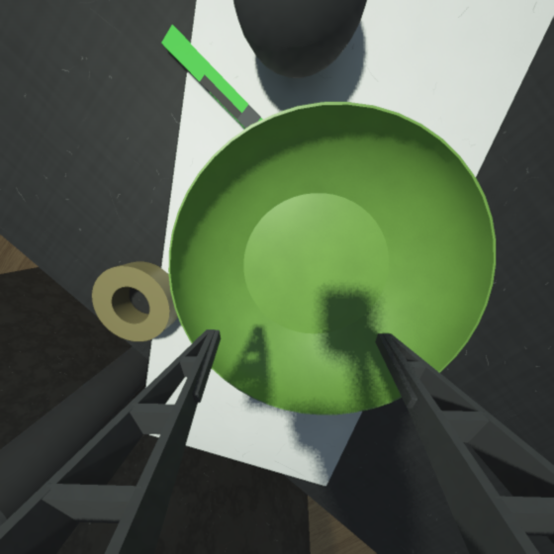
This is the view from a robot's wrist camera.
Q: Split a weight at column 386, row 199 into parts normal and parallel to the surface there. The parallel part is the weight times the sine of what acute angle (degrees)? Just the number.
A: 41
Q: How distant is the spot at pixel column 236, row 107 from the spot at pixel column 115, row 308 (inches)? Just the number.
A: 7.0
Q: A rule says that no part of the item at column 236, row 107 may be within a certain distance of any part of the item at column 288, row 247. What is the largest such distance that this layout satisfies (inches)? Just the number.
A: 1.1
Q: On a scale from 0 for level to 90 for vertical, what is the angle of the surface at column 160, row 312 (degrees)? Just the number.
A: 0
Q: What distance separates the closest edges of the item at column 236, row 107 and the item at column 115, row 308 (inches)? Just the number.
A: 4.9
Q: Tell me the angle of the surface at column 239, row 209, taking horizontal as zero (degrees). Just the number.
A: 42
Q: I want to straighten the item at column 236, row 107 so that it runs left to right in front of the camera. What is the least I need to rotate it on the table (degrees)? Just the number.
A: 43
